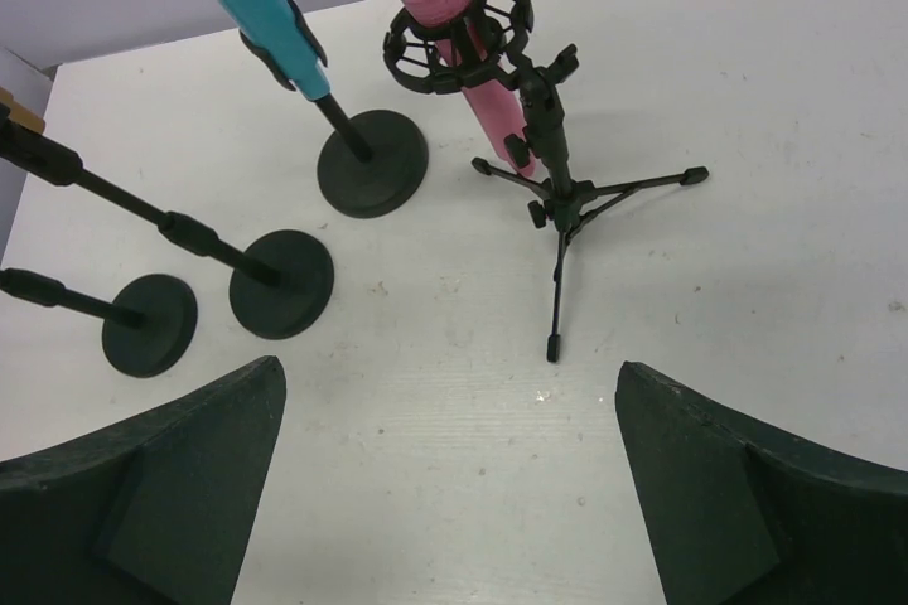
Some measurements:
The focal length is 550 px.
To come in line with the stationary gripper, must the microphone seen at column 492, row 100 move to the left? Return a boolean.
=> true
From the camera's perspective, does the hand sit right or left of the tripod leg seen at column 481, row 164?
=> left
